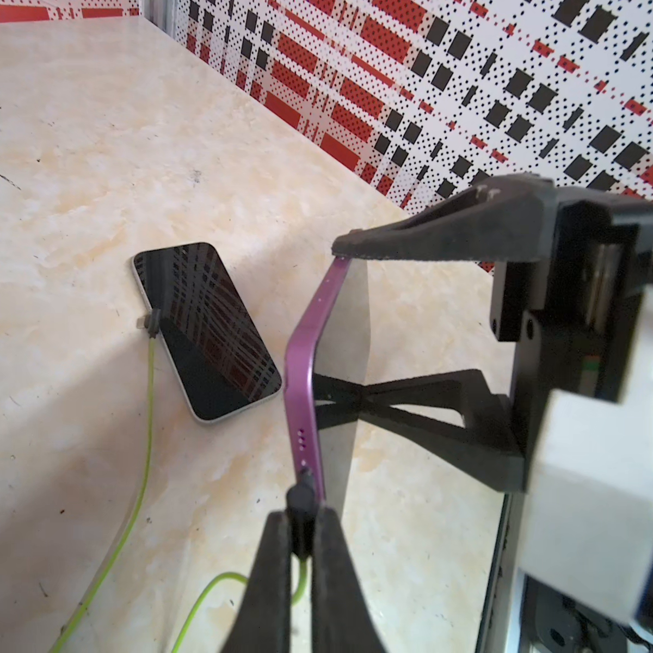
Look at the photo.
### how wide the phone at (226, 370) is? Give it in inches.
That'd be about 2.7 in.

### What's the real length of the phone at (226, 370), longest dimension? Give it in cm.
14.5 cm end to end.

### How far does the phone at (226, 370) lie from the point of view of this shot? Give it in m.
0.273 m.

